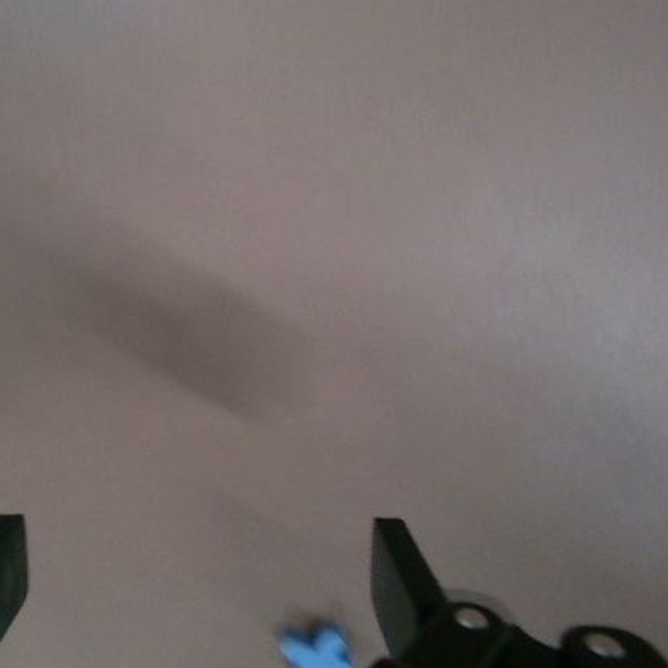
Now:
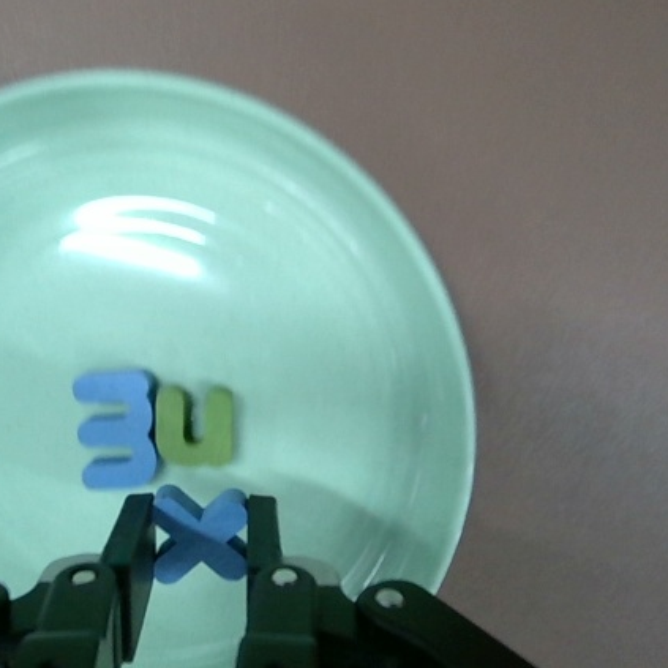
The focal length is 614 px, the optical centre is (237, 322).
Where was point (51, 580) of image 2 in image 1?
on the gripper
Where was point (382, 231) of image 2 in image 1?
out of view
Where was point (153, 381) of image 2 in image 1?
out of view
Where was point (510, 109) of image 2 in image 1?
out of view
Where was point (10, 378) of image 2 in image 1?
out of view
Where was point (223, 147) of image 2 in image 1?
out of view
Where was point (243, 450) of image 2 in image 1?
out of view
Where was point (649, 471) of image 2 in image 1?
out of view
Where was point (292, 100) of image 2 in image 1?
out of view
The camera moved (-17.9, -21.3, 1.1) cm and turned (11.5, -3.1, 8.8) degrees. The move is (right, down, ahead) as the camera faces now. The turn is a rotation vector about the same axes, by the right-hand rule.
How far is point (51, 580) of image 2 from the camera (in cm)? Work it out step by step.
Same point in image 1: it moves with the camera, so can't triangulate
Depth by eye ≈ 12.3 cm
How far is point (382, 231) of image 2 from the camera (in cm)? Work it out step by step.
Same point in image 1: out of view, so can't triangulate
Depth by eye ≈ 16.6 cm
